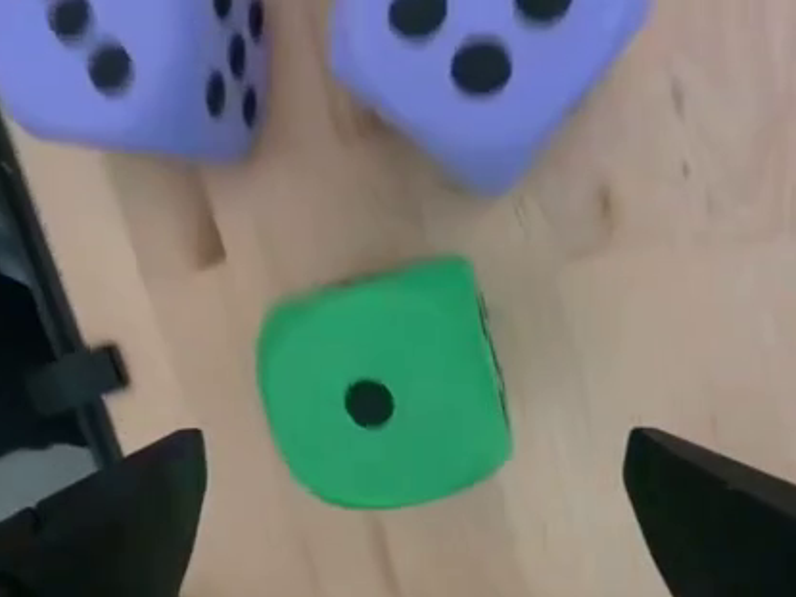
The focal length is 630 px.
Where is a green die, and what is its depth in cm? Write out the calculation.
Pixel: (386, 390)
Opposite edges: (269, 421), (494, 364)
Apparent size = √((494 - 269)² + (421 - 364)²) = 232 px
Actual size ≈ 7.8 cm
Distance = focal length × actual size / apparent size = 630 × 7.8 / 232 = 21.2 cm
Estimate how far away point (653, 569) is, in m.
0.279
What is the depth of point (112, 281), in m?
0.306
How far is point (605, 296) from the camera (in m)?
0.259
